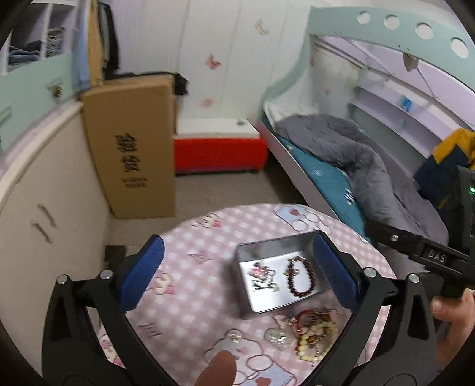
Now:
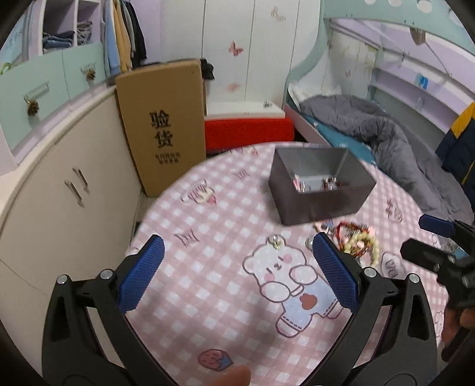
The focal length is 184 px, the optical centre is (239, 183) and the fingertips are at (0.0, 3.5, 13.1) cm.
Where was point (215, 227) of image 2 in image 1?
[175, 323]
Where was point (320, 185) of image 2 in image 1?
[287, 266]
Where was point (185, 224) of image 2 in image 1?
[146, 316]
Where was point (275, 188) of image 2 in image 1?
[236, 279]
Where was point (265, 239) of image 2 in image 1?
[224, 333]
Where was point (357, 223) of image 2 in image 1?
[320, 308]
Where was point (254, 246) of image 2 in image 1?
[213, 341]
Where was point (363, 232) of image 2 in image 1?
[324, 318]
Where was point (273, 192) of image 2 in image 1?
[233, 281]
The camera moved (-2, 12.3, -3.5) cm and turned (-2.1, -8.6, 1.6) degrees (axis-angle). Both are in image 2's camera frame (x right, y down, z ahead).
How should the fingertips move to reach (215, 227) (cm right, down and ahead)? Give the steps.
Same point in image 1: (175, 323)
Lens distortion: too large to triangulate
Depth ≈ 23.5 cm
Right of the camera ≈ -3.0 cm
Down from the camera ≈ 5.8 cm
From the fingertips = (right, down, depth) - fingertips = (-3.0, 5.8, 23.5) - (0.0, 3.5, 13.1) = (-3.0, 2.3, 10.4) cm
Between the fingers? no
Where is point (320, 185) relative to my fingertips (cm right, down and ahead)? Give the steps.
Same point in image 1: (287, 266)
Lens distortion: too large to triangulate
Depth ≈ 30.1 cm
Right of the camera ≈ 14.4 cm
Down from the camera ≈ 0.3 cm
From the fingertips = (right, down, depth) - fingertips = (14.4, 0.3, 30.1) - (0.0, 3.5, 13.1) = (14.4, -3.2, 17.0) cm
Between the fingers? no
